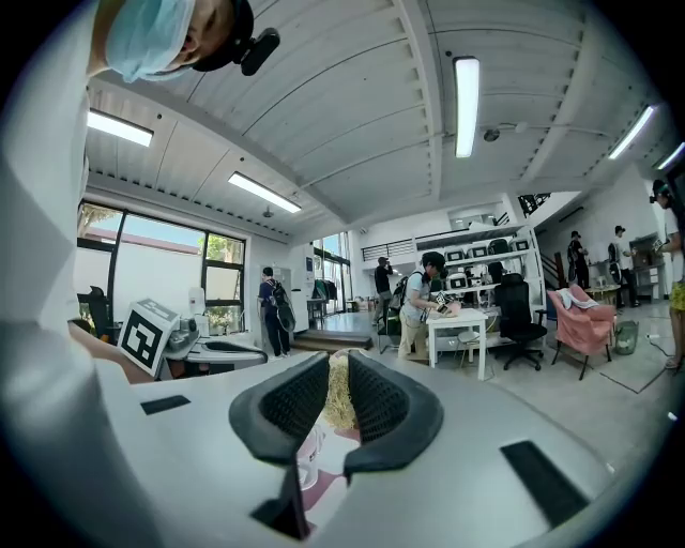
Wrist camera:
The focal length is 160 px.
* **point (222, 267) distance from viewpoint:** 3.11 meters.
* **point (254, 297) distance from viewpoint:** 3.06 meters.
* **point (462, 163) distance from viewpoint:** 1.84 meters.
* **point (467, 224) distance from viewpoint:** 6.43 meters.
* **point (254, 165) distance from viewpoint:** 1.82 meters.
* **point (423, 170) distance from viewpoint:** 2.14 meters.
